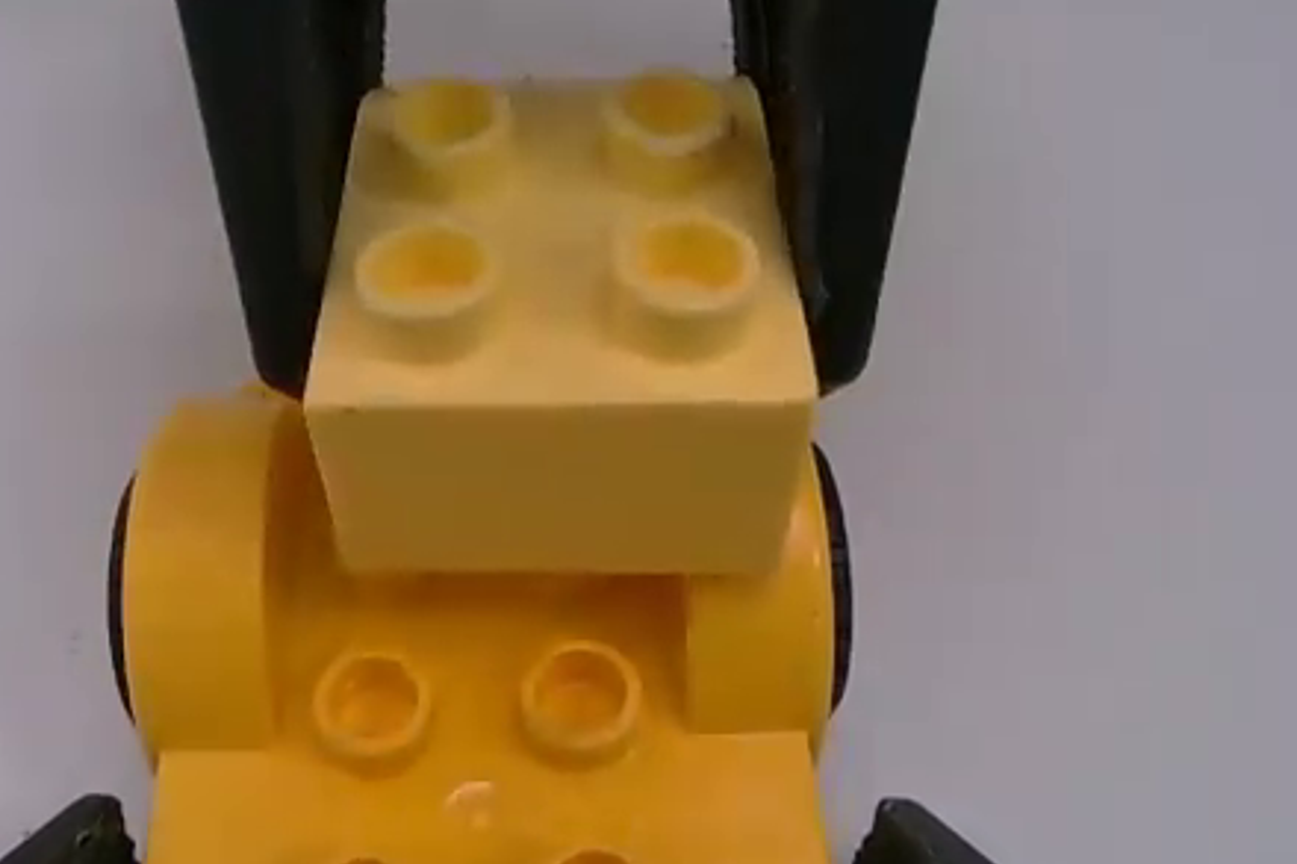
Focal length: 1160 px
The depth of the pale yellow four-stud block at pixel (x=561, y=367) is 8cm.
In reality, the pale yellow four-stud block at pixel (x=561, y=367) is 3cm wide.
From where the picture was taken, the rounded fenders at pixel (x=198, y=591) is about 9cm away.
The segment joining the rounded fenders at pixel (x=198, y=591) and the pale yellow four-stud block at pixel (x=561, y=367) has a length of 3cm.
